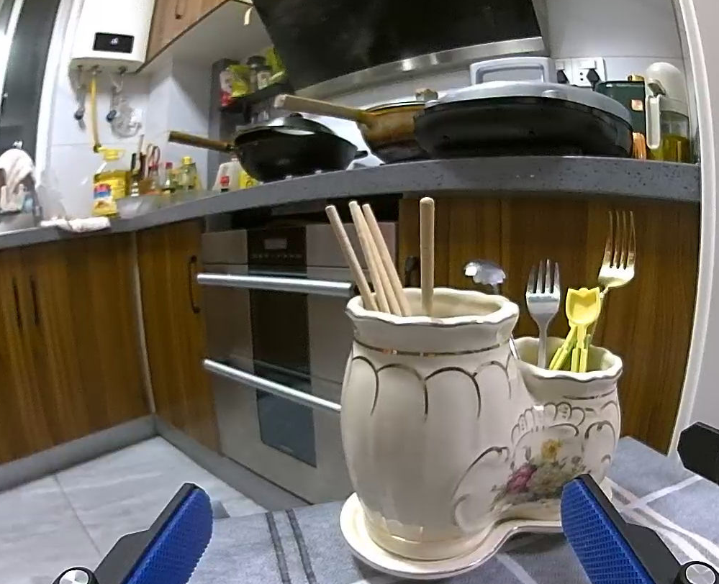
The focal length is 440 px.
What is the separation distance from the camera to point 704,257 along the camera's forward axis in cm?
32.3

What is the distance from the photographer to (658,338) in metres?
0.44

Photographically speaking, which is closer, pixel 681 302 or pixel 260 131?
pixel 681 302

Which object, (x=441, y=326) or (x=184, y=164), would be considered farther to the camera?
(x=184, y=164)

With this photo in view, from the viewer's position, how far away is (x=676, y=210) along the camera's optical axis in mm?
417

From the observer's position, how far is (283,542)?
0.24 meters

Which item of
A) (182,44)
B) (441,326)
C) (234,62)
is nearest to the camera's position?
(441,326)

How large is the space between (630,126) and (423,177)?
34.0 centimetres

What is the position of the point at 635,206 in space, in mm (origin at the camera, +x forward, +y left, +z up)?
(451, -325, 115)

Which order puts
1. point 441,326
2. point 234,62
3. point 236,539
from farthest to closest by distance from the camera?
point 234,62
point 236,539
point 441,326

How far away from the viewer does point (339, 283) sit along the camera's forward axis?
2.364 ft

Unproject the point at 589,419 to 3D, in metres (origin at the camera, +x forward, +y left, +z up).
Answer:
(0.212, -0.126, -0.067)

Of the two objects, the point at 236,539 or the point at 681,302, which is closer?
the point at 236,539

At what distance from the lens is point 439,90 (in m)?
1.23

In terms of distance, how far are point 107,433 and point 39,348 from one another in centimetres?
39.5

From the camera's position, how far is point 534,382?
8.66 inches

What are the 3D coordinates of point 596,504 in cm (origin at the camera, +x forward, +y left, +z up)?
(8.2, -5.4, -4.7)

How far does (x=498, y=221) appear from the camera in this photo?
57.6 cm

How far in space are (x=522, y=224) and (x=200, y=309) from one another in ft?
2.79

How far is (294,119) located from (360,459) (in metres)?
1.19

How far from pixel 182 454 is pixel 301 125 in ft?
3.65

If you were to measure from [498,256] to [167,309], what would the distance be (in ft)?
3.35

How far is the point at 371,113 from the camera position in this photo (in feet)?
2.96
